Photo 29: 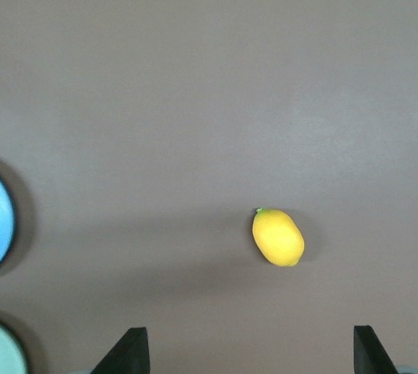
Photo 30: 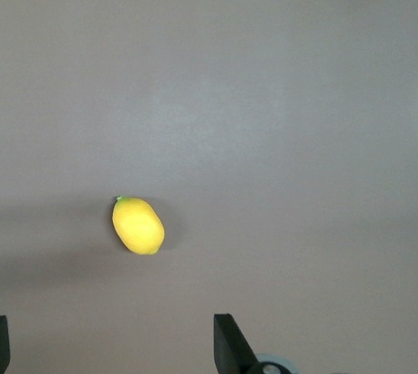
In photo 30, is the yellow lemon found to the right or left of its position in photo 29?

left

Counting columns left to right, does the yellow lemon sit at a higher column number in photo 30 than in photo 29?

no

